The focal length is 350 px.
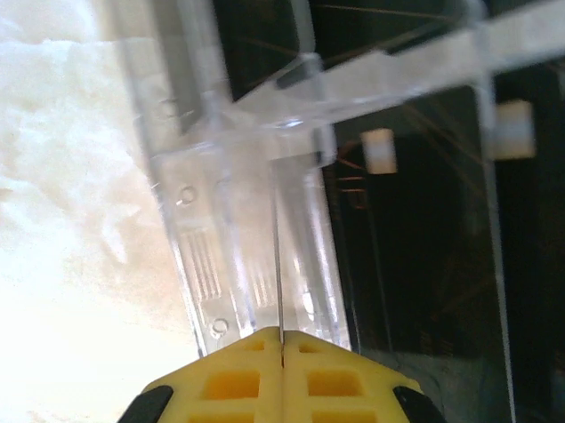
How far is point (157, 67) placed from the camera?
144 millimetres

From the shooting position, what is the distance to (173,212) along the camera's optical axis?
151 mm

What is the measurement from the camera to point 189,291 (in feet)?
0.514

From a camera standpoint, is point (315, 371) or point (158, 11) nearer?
point (315, 371)

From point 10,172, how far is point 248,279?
0.351 feet

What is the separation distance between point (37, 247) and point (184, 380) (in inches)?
4.58

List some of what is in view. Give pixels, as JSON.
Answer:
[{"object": "clear slotted stand", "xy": [230, 220]}]

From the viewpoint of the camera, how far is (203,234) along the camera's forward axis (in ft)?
0.508

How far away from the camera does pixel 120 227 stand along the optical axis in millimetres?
149

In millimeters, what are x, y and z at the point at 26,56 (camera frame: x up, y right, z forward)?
(61, -100, 136)

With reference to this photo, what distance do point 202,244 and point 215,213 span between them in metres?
0.015

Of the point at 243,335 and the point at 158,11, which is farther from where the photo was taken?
the point at 243,335

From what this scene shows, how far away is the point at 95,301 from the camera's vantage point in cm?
15.1

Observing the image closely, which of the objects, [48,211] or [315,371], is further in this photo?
[48,211]

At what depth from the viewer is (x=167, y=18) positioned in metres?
0.142

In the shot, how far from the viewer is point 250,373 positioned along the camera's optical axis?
0.070m

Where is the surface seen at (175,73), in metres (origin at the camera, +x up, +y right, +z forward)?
(0.057, -0.044, 0.145)

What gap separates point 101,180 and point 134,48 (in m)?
0.056
